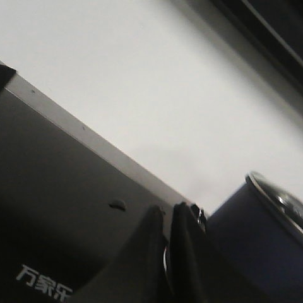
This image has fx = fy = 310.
### How far left/right must the TCP travel to sit in line with the pot at (264, 246)? Round it.
Right by 0.09 m

### In the wrist camera, up or down from the end effector centerline, how far is the pot at (264, 246)? Round it.
Down by 0.13 m

### Tell me the along-axis distance from the gripper's tips to the pot at (264, 246). Round it.
0.15 m

